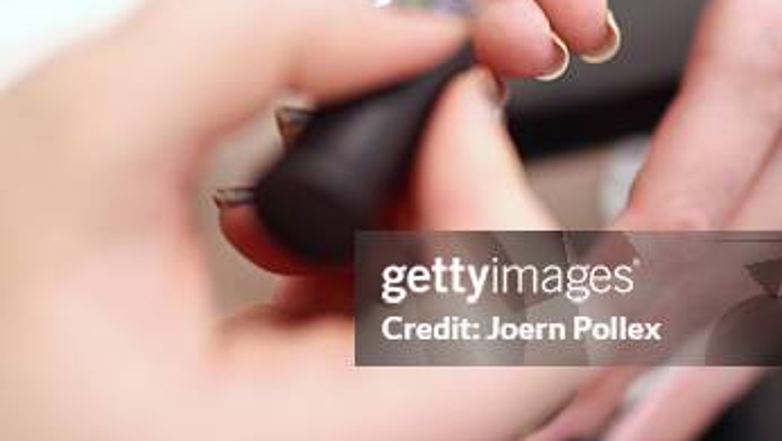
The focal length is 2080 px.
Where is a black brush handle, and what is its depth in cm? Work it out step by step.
Position in the image: (349, 166)
Edges: (279, 243), (466, 46)
Span in pixels = √((466 - 279)² + (243 - 46)²) = 272 px
Physical span ≈ 3.4 cm
Depth = focal length · physical span / span in pixels = 2080 · 3.4 / 272 = 26.0 cm
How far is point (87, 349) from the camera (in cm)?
23.5
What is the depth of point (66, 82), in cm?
24.6
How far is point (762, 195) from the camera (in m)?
0.283
